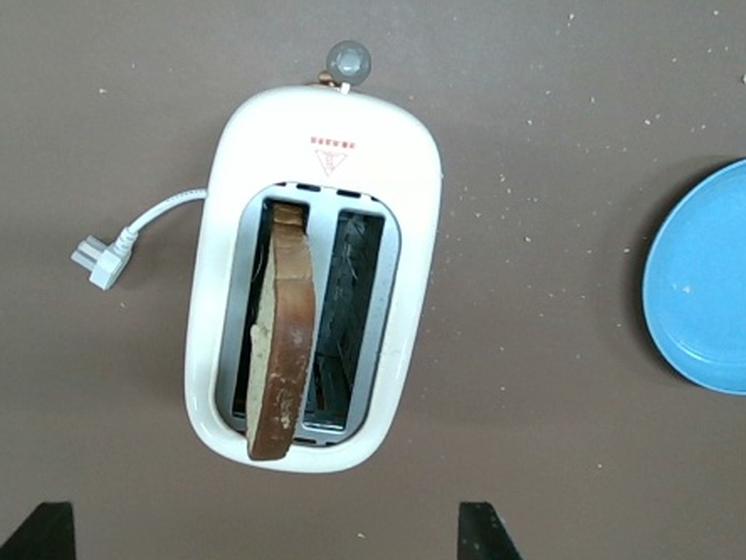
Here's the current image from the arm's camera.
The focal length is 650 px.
Fingertips: closer than 30 centimetres to the bread slice? Reply YES or NO. -> YES
